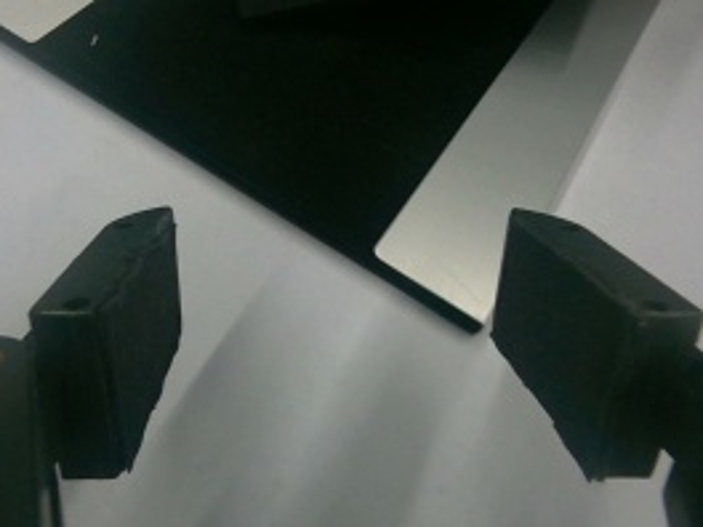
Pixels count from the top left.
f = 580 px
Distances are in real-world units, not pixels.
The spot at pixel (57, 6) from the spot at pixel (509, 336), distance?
14.9 centimeters.
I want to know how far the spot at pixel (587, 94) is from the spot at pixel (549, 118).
1.8 centimeters.
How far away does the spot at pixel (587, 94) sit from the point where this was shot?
17.9 centimeters.
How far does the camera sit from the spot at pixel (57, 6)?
15.6 centimeters.
